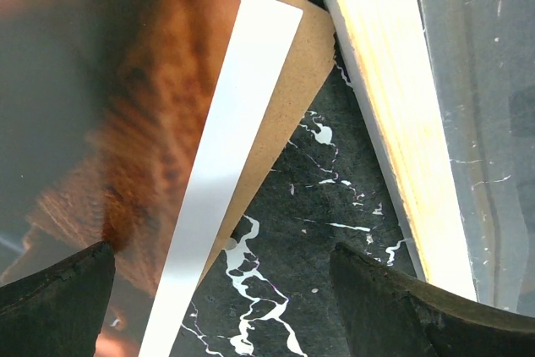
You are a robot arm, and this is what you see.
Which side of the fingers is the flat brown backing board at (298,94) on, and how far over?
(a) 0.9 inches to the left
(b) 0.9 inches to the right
(b) 0.9 inches to the right

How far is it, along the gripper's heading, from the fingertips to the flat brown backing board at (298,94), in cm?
1.4 centimeters.

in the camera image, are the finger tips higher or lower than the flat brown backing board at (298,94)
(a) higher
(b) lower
(b) lower

